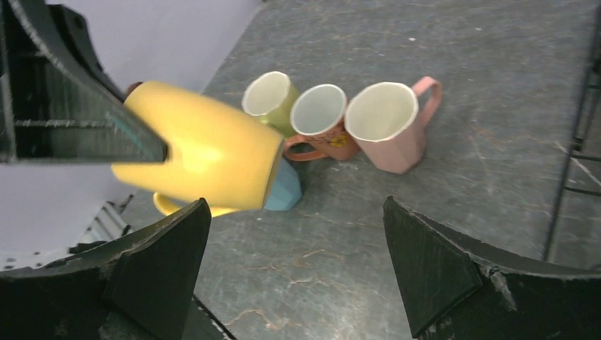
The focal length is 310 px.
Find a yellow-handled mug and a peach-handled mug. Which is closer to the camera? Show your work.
Yellow-handled mug: pixel (217, 168), depth ≈ 19.5 cm
Peach-handled mug: pixel (387, 122), depth ≈ 37.8 cm
Compare the depths: 19.5 < 37.8
Closer: yellow-handled mug
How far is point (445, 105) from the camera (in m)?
0.437
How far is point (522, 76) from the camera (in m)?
0.402
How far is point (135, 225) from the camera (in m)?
0.664
